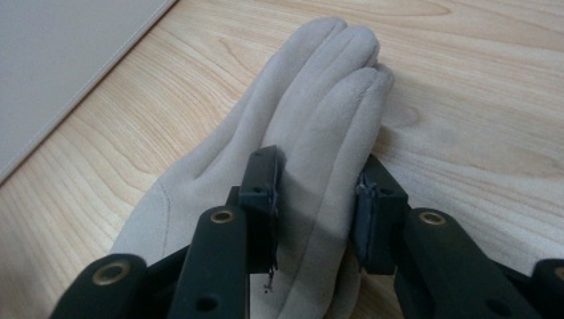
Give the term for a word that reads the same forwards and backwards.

A palindrome

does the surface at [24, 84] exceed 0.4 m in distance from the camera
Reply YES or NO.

NO.

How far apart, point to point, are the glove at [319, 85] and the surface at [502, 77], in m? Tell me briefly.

Roughly 0.083 m.

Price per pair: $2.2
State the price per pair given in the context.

The price per pair is $2.2.

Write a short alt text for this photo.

A black robotic gripper closes around a pale grey glove on a wood-grain surface.

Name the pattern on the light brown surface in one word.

Woodgrain

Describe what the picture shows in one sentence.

Two dark gripper jaws hold a soft light grey glove above a light wooden-looking surface, with a plain grey area in the upper left corner.

